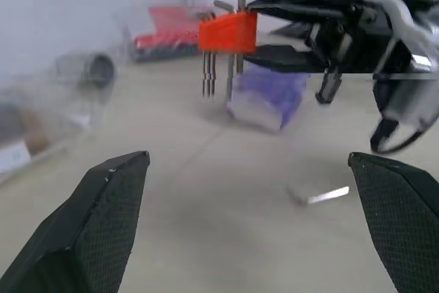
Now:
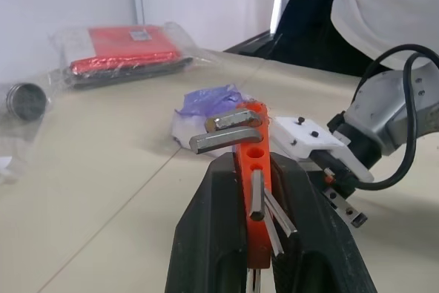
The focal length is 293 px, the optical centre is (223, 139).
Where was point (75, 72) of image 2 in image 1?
[138, 46]
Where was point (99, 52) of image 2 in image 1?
[160, 28]
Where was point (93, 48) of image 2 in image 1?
[153, 25]
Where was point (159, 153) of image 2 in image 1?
[214, 124]
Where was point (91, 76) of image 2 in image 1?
[152, 51]
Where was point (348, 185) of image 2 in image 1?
moved
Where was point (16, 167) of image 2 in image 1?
[95, 125]
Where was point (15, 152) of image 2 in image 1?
[93, 113]
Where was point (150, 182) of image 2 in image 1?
[207, 147]
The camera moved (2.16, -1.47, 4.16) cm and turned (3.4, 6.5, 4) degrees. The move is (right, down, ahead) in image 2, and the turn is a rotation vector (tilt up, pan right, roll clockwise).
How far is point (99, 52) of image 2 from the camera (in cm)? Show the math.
In image 1: (160, 28)
Lens distortion: small
With the camera's turn undone = (160, 28) rotated by (-3.4, -6.5, -4) degrees = (119, 50)
Disparity in x = 119 − 99 = 20 px
Pixels from centre = 119 − 223 = -104 px
Depth = (focal length × move right − pixels from centre × move ahead) / disparity = (293 × 2.16 − (-104) × 4.16) / 20 = (632.88 − (-432.64)) / 20 = 1065.52 / 20 = 53.3 cm
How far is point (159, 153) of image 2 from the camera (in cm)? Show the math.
In image 1: (214, 124)
Lens distortion: small
With the camera's turn undone = (214, 124) rotated by (-3.4, -6.5, -4) degrees = (180, 143)
Disparity in x = 180 − 159 = 21 px
Pixels from centre = 180 − 223 = -43 px
Depth = (focal length × move right − pixels from centre × move ahead) / disparity = (293 × 2.16 − (-43) × 4.16) / 21 = (632.88 − (-178.88)) / 21 = 811.76 / 21 = 38.7 cm
